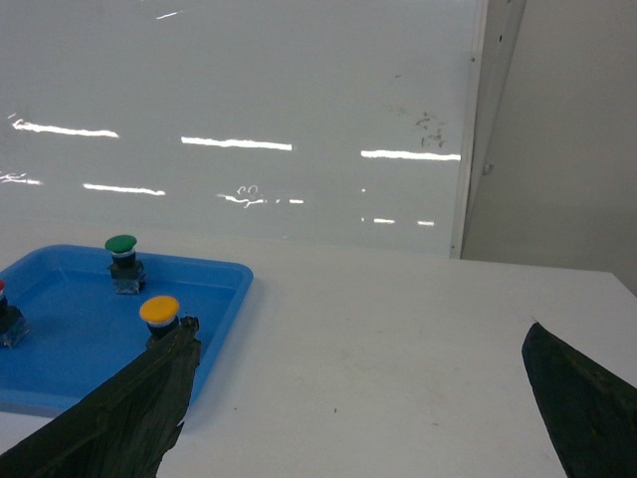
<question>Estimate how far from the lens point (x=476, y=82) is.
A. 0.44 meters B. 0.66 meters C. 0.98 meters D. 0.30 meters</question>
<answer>B</answer>
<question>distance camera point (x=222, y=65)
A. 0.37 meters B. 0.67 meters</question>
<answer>B</answer>
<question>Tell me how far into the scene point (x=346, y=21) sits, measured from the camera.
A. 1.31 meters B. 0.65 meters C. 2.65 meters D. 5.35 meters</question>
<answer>B</answer>
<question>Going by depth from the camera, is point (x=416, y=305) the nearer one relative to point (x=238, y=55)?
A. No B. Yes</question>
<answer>B</answer>
